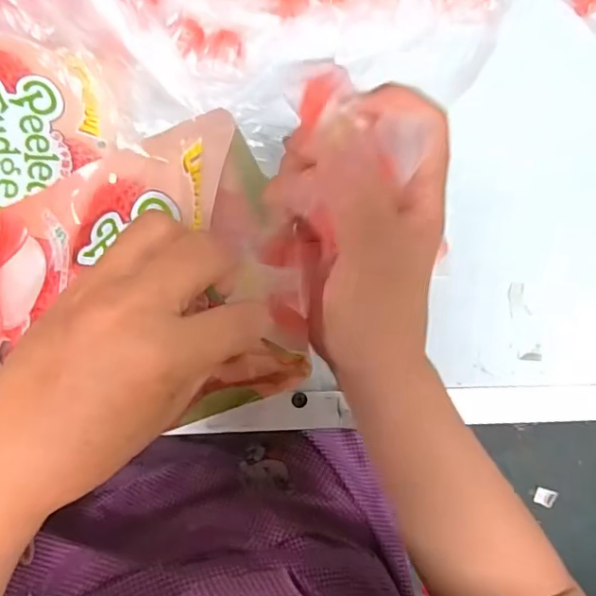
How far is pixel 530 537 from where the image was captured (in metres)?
0.30

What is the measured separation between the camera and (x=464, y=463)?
285 mm

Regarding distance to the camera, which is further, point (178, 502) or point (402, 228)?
point (178, 502)

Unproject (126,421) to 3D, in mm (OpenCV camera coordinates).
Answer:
(-64, 46, 199)

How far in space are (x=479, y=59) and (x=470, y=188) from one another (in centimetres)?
9.3

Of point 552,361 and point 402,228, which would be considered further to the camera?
point 552,361

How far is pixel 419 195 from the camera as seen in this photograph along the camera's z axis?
0.737 feet

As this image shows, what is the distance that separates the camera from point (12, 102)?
0.35 metres

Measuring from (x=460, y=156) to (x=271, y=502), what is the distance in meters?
0.29

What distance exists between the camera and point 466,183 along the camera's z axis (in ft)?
1.32

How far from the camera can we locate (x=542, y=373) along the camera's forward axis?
1.257ft

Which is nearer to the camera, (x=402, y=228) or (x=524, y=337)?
(x=402, y=228)

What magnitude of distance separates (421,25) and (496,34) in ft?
0.18

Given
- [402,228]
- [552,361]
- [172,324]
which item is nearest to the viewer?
[172,324]

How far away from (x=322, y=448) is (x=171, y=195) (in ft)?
0.75

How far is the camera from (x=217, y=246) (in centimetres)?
21.5

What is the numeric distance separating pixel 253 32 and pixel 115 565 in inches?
14.42

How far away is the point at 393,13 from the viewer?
0.40 metres

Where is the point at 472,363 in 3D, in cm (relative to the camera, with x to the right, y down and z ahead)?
(12.0, 4.6, 38.1)

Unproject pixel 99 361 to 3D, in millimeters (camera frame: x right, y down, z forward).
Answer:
(-71, 23, 193)

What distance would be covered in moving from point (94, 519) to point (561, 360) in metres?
0.35

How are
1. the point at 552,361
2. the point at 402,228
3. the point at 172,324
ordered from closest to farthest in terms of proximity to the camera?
the point at 172,324 < the point at 402,228 < the point at 552,361

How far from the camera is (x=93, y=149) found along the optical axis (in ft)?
1.19
